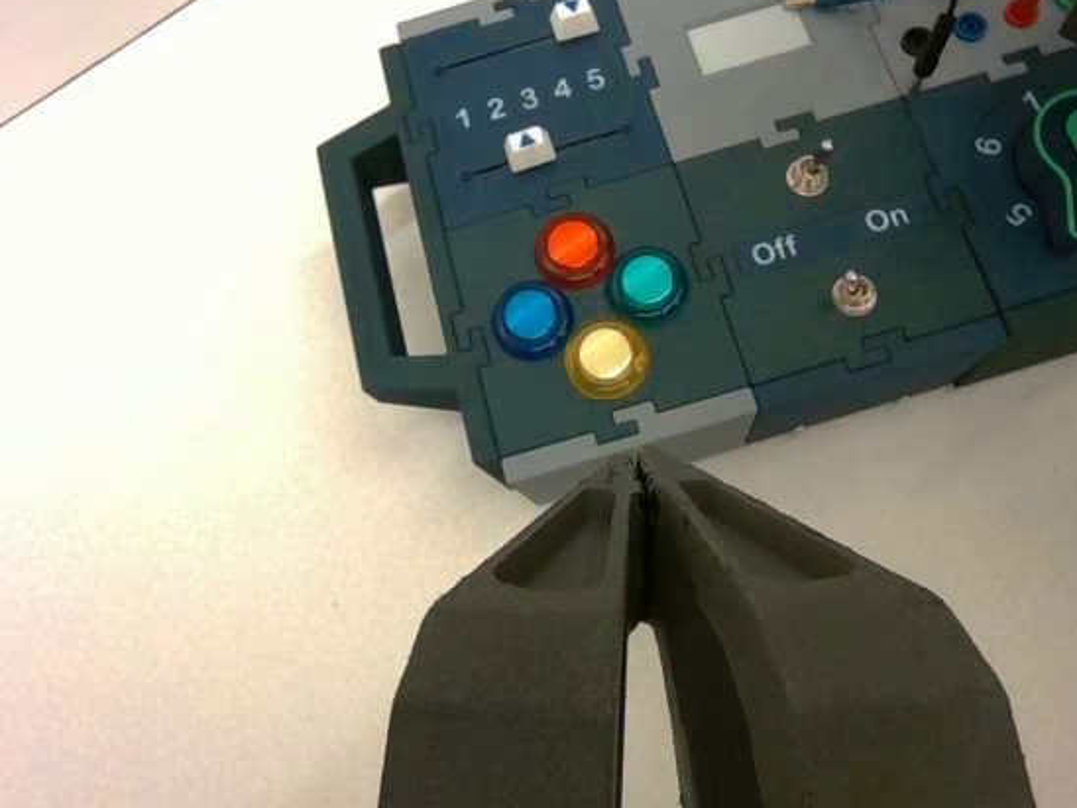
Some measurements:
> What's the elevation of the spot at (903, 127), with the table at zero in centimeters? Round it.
9 centimetres
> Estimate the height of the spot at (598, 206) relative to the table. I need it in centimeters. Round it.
9 centimetres
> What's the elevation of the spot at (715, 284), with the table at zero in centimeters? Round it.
9 centimetres
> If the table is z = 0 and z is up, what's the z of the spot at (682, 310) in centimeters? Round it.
9 centimetres
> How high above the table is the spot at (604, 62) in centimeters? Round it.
8 centimetres
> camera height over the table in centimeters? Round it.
40 centimetres
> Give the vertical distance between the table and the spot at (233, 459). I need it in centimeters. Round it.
0 centimetres
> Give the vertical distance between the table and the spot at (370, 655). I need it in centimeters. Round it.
0 centimetres
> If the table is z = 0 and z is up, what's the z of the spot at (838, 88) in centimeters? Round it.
9 centimetres
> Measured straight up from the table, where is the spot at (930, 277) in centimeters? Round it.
9 centimetres
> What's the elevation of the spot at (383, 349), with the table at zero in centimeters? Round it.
8 centimetres
